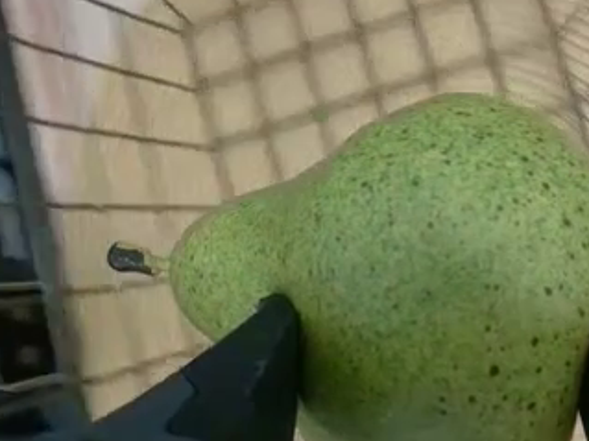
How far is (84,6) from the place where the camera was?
0.308m

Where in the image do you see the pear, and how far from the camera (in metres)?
(412, 301), 0.086 metres

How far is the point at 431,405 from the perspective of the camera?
88mm

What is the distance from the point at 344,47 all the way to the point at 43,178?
159 mm

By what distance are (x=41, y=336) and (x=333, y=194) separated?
0.720ft

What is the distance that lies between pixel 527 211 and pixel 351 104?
0.609 feet

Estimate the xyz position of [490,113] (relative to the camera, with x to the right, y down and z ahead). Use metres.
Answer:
(0.031, -0.017, 0.093)

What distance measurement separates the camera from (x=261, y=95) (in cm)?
27.6

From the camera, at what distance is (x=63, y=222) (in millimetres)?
300

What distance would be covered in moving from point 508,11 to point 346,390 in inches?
8.10

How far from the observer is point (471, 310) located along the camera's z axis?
0.083 meters

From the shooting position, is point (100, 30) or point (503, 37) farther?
point (100, 30)

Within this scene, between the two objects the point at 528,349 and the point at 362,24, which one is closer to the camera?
the point at 528,349

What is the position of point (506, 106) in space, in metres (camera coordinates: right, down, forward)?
(0.035, -0.019, 0.096)

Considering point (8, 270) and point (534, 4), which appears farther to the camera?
point (8, 270)

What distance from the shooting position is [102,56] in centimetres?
30.2

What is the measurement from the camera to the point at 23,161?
0.303 metres

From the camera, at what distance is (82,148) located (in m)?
0.301
